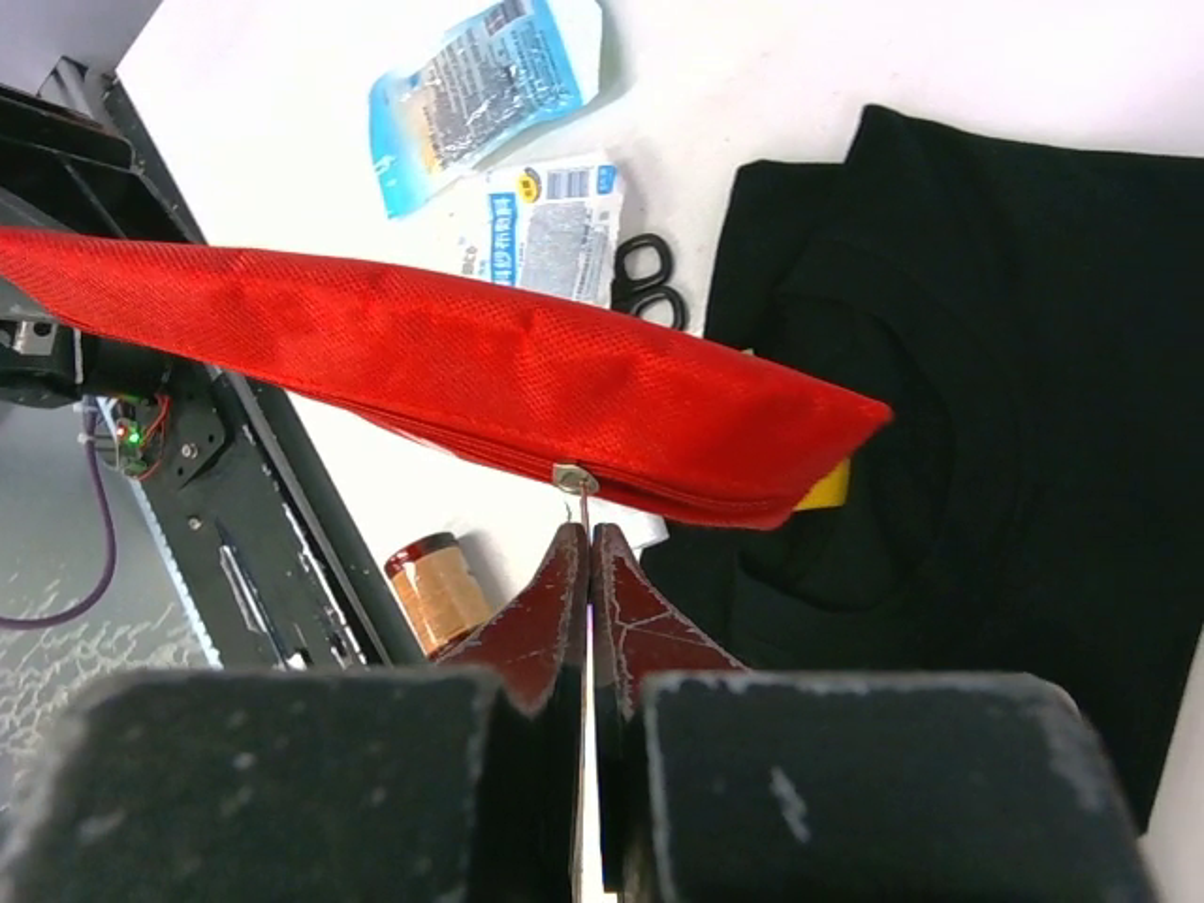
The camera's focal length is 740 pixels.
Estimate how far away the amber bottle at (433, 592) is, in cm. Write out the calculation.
Real size ≈ 4.2 cm
Edge pixels: (403, 609), (470, 572)
Size in the image = √((470 − 403)² + (609 − 572)²) = 77 px
Depth = focal length × real size / size in the image = 740 × 4.2 / 77 = 40.4 cm
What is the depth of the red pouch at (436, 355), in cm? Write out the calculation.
Real size ≈ 3.4 cm
Edge pixels: (412, 439), (459, 276)
Size in the image = √((459 − 412)² + (439 − 276)²) = 170 px
Depth = focal length × real size / size in the image = 740 × 3.4 / 170 = 14.8 cm
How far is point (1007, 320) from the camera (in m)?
0.305
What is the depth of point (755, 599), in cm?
34.0
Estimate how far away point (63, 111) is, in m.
0.221
